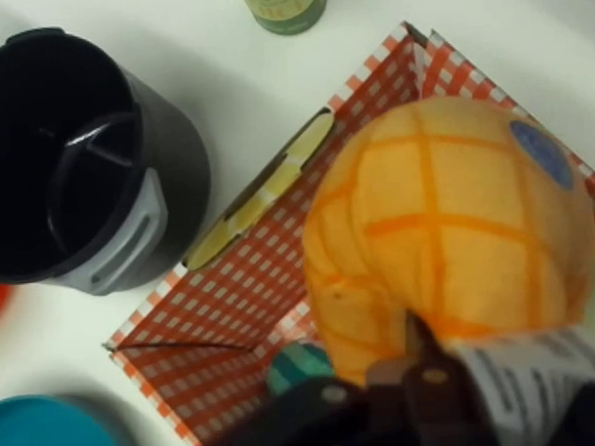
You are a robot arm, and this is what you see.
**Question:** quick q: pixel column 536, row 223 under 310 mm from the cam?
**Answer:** Yep

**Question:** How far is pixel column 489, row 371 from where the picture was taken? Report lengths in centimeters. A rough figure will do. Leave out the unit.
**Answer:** 12

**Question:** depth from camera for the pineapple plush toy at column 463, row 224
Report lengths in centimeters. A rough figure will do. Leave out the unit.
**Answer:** 14

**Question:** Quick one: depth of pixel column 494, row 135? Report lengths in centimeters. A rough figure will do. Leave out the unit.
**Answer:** 15

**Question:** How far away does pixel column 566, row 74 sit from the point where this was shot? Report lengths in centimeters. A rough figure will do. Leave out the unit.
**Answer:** 36

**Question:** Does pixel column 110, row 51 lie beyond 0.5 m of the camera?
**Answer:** Nope

